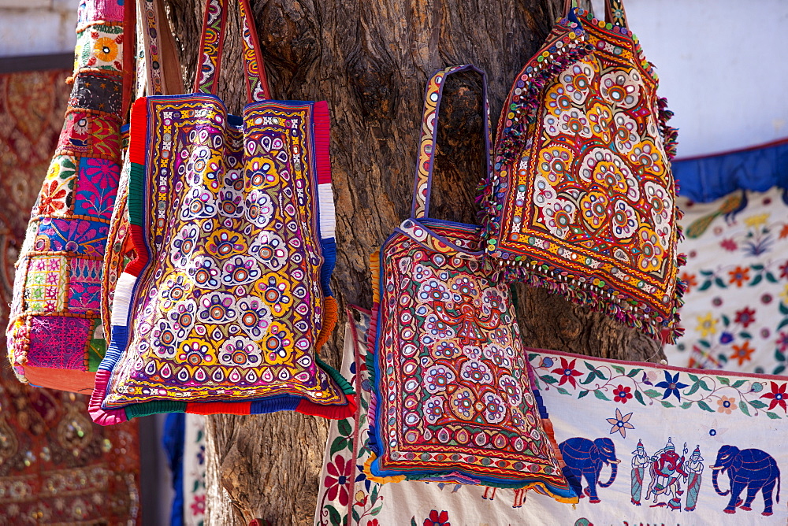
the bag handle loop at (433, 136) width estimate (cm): 12
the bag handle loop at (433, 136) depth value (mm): 1861
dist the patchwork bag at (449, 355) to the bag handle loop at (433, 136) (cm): 37
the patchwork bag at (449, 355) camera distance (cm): 177
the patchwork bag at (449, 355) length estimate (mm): 650
